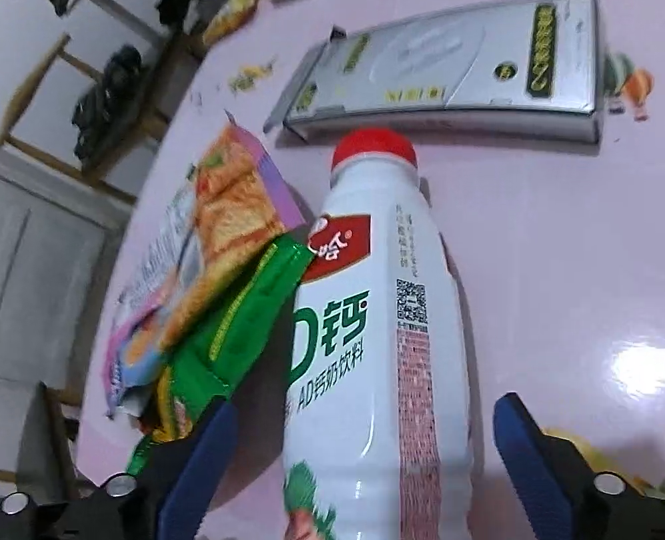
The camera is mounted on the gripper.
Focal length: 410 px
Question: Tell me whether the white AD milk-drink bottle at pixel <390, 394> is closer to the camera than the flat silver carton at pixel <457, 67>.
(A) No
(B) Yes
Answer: (B)

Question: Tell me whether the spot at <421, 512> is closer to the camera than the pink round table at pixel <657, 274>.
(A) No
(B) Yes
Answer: (B)

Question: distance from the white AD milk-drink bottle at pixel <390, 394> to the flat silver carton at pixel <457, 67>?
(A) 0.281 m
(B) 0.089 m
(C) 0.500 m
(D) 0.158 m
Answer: (D)

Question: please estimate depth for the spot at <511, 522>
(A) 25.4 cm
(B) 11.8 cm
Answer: (B)

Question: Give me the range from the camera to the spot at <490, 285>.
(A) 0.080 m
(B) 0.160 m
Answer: (B)

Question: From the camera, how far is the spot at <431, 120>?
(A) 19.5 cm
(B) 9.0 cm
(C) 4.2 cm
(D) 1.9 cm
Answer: (A)

